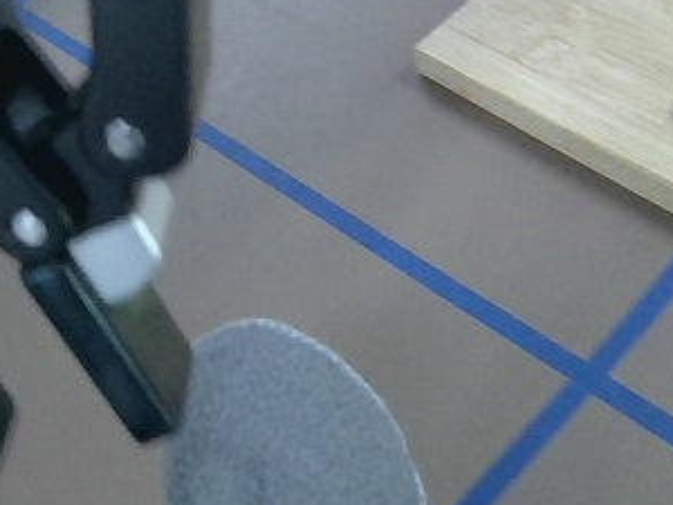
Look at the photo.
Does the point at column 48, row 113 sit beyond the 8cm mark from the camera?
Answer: yes
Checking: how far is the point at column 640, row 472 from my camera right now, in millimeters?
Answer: Depth: 387mm.
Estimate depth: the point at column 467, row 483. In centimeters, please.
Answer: The camera is 39.3cm from the point at column 467, row 483.
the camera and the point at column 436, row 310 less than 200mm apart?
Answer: no
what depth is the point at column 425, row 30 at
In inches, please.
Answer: 21.1in.
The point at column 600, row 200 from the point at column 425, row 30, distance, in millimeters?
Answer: Close to 137mm.
